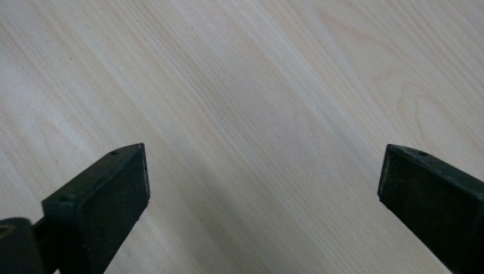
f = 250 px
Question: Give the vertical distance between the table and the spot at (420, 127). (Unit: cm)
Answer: 0.0 centimeters.

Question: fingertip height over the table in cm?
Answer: 3.2 centimeters.

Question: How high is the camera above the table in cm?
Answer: 14.1 centimeters.

